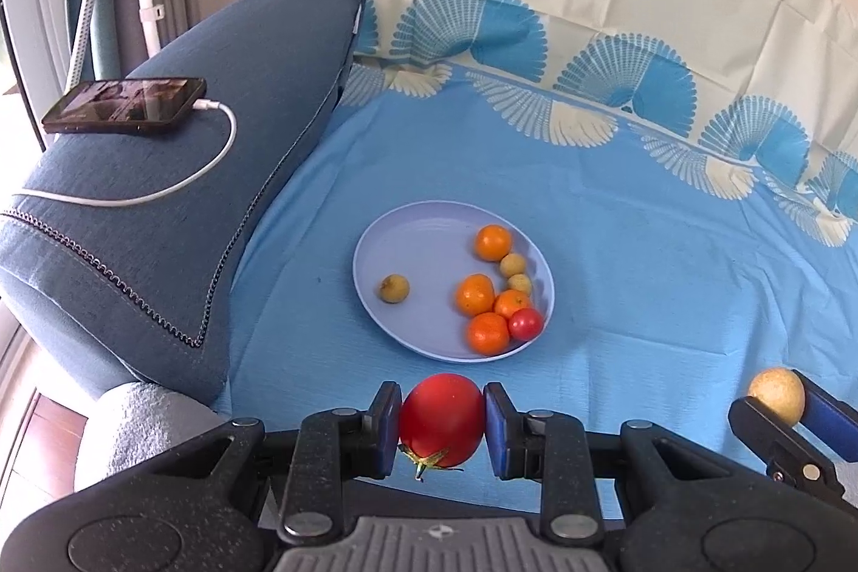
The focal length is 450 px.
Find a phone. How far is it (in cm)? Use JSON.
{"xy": [126, 104], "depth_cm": 29.1}
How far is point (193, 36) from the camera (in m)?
0.400
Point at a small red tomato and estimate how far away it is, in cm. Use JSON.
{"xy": [525, 324], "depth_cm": 38.1}
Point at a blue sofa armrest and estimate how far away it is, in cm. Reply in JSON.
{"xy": [172, 194], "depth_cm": 29.0}
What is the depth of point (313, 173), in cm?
50.0
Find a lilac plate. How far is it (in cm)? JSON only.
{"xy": [421, 242], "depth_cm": 46.6}
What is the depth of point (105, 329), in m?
0.231
